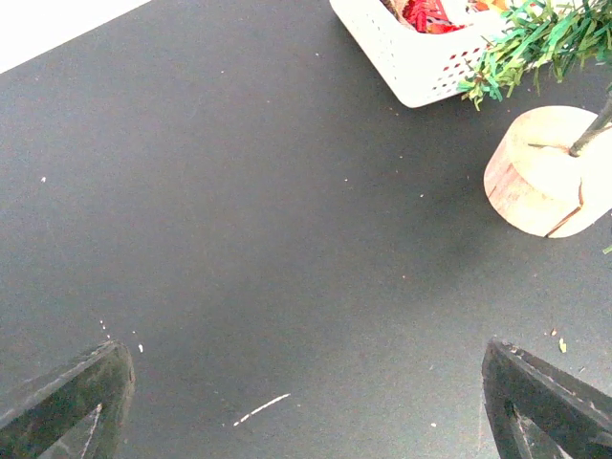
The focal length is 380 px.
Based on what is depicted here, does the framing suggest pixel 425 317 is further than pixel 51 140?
No

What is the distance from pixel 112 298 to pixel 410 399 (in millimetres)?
238

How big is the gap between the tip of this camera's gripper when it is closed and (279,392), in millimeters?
182

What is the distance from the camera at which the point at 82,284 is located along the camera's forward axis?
30.5cm

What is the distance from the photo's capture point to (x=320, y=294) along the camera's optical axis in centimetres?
29.0

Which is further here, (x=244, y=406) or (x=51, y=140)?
(x=51, y=140)

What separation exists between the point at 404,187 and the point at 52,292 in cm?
30.8

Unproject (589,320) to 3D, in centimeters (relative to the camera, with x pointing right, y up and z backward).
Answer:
(20.4, -6.4, -26.8)

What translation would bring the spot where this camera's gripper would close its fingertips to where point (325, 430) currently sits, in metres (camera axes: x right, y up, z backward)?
(0.012, -0.098, -0.151)

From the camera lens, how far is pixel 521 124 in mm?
293

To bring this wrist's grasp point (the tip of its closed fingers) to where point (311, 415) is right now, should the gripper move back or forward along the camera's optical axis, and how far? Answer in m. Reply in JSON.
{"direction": "forward", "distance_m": 0.156}

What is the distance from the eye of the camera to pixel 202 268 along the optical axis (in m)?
0.306

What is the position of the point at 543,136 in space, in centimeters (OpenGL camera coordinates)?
(18.2, 7.4, -28.6)

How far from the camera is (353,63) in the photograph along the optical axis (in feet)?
1.330

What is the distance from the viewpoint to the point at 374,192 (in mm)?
329

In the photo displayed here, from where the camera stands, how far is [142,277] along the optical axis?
305 mm

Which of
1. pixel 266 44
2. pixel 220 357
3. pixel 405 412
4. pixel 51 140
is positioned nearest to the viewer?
pixel 405 412

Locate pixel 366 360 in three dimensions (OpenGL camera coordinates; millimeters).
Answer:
(42, -91, -266)

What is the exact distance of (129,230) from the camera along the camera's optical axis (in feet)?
1.070

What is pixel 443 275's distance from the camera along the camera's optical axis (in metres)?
0.290

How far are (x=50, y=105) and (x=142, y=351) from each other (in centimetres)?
30.4

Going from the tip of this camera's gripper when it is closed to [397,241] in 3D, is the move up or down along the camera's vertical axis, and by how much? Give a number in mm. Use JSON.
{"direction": "up", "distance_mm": 25}

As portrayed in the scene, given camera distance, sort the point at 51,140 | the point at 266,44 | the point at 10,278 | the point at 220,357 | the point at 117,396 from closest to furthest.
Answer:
the point at 117,396
the point at 220,357
the point at 10,278
the point at 51,140
the point at 266,44

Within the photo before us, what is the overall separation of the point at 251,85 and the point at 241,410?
12.35 inches

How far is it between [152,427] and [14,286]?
17.2 cm

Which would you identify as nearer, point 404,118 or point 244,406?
point 244,406

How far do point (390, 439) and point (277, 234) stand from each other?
171mm
